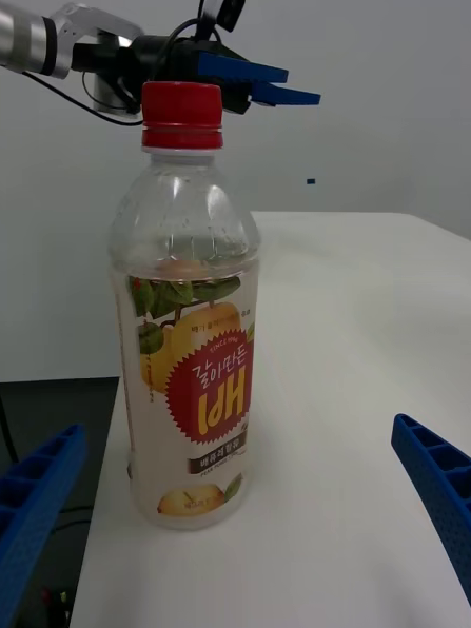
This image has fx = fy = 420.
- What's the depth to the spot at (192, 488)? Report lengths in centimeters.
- 20 cm.
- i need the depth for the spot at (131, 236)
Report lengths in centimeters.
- 16 cm.
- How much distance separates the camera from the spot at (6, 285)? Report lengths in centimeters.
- 145 cm.
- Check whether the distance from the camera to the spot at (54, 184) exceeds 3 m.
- No.
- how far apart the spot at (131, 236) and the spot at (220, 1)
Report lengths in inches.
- 19 in.
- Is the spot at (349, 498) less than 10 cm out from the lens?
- No.
